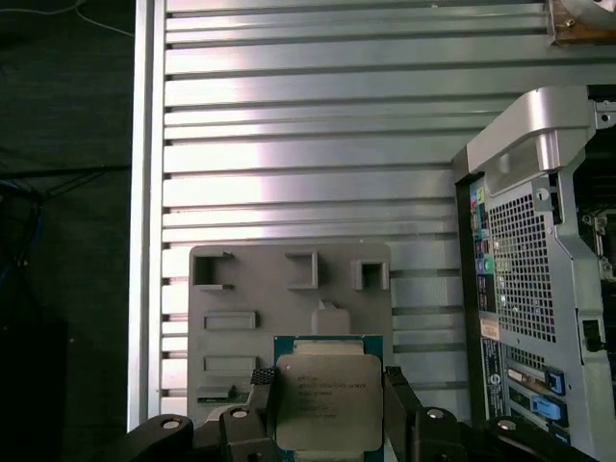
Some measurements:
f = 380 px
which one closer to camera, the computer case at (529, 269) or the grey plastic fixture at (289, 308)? The computer case.
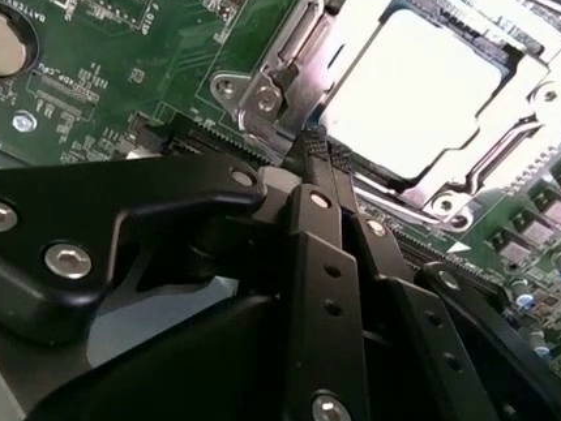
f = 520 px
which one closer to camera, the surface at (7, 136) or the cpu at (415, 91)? The cpu at (415, 91).
